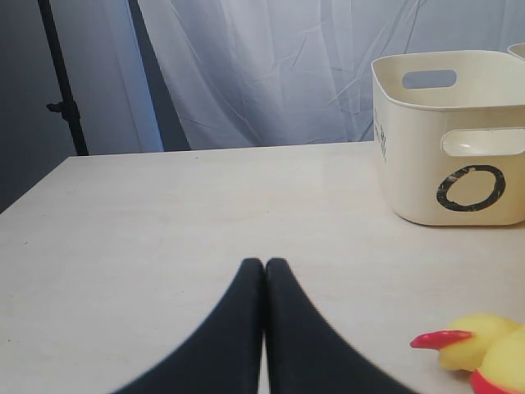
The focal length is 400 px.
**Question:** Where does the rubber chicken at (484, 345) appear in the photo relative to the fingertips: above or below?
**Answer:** below

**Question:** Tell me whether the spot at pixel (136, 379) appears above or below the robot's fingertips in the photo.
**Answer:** below

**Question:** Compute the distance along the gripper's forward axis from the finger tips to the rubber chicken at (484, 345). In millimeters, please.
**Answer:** about 108 mm

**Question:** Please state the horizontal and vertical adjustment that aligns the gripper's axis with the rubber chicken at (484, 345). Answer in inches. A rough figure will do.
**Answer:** 6 in right, 5 in down

